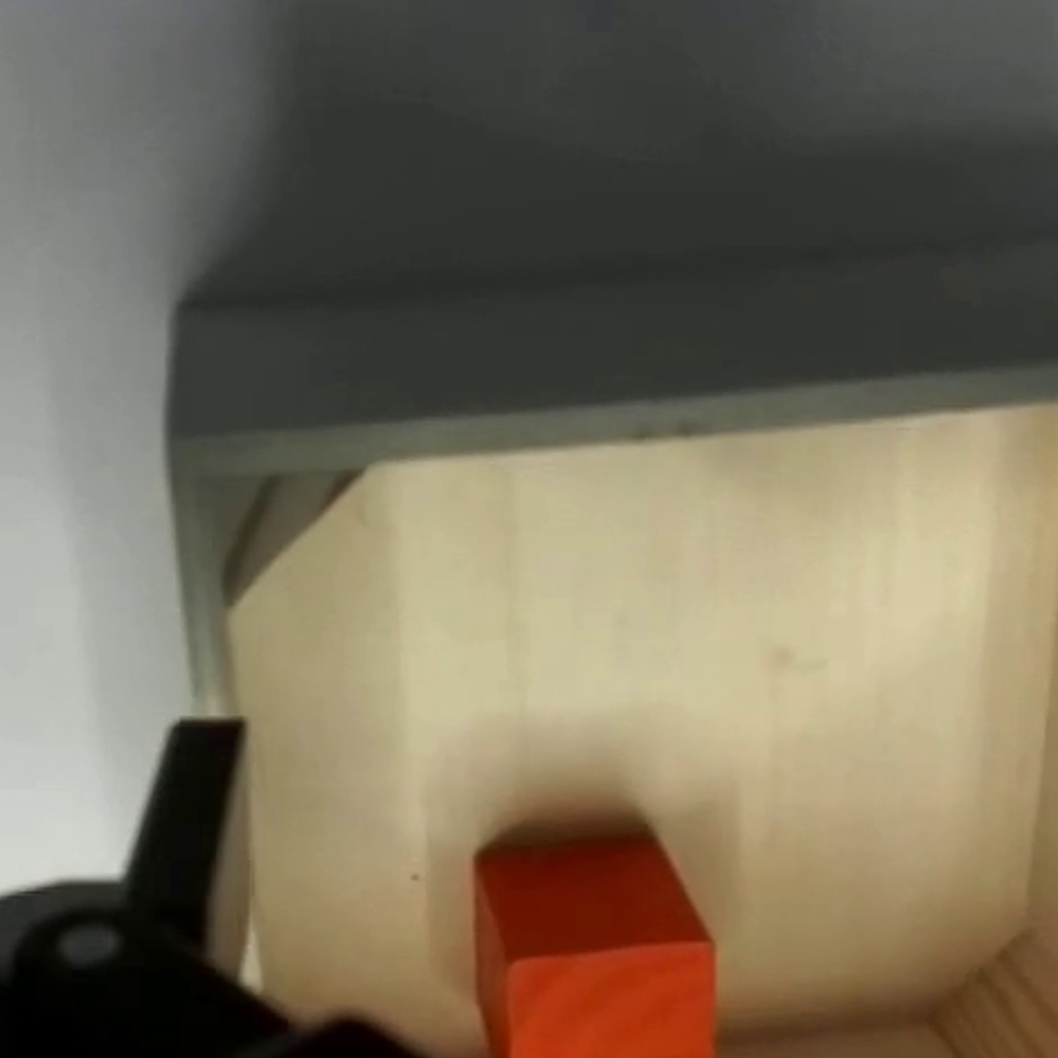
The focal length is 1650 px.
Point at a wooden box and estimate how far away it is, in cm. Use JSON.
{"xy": [788, 345], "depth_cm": 18.4}
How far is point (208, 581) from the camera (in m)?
0.167
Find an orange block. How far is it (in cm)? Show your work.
Location: (608, 1020)
Opposite edges: (480, 996), (715, 966)
Apparent size = √((715 − 480)² + (996 − 966)²) = 237 px
Physical size ≈ 3.4 cm
Depth = focal length × physical size / apparent size = 1650 × 3.4 / 237 = 23.7 cm
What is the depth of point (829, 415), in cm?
17.0
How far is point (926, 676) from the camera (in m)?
0.252
